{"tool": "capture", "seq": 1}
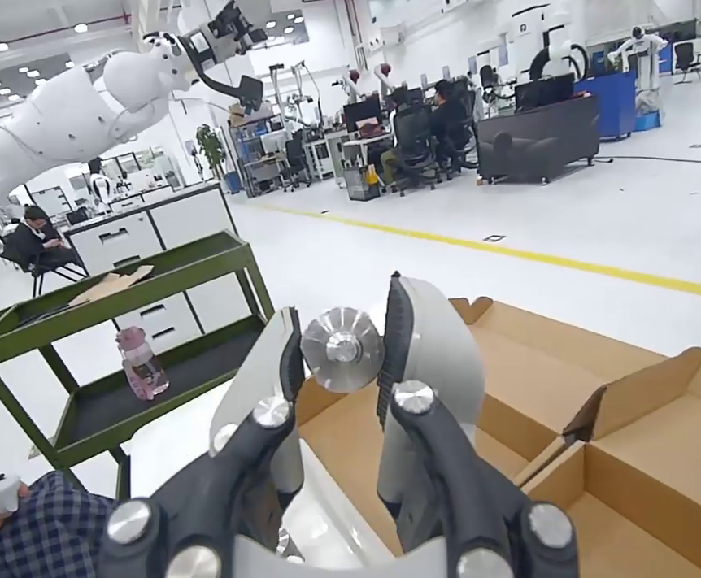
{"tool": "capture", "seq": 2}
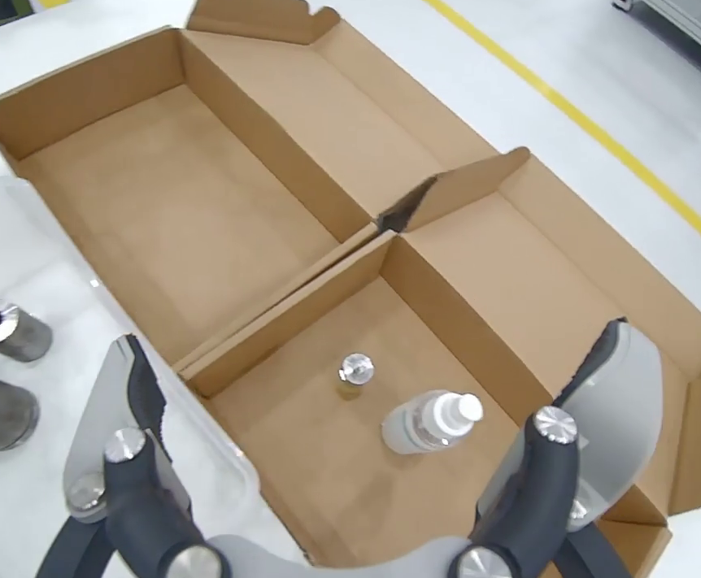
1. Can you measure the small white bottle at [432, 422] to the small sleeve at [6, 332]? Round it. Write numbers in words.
Thirty-one centimetres.
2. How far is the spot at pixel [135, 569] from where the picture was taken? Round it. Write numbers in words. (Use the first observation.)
Six centimetres.
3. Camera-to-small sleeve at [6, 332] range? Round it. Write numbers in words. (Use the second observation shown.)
Twenty-eight centimetres.
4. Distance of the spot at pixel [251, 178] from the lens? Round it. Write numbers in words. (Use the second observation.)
Forty-two centimetres.
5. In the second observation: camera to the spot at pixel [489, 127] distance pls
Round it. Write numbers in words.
One hundred forty-one centimetres.
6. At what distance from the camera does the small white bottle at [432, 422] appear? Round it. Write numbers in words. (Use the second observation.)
Twenty-four centimetres.
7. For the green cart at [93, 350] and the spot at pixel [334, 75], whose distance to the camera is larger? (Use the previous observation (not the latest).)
The spot at pixel [334, 75].
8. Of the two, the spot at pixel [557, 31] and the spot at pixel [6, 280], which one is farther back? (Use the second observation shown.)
The spot at pixel [557, 31].
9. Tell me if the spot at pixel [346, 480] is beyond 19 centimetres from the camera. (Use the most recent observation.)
Yep.
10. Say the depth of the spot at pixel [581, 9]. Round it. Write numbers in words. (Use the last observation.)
One hundred eighty-eight centimetres.
